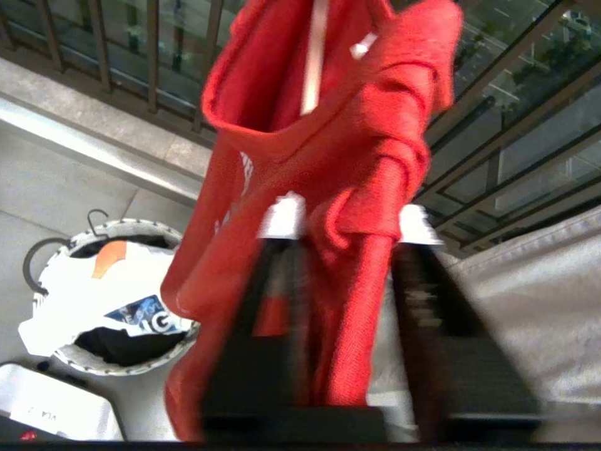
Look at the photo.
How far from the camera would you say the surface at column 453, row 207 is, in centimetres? Approx. 123.7 cm.
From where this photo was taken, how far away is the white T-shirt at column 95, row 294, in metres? Approx. 0.942 m.
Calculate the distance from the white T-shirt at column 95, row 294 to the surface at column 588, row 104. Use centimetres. Approx. 110.6 cm.
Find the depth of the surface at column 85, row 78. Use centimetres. Approx. 118.5 cm.
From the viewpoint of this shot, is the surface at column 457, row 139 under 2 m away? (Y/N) Y.
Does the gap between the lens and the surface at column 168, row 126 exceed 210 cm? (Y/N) N.
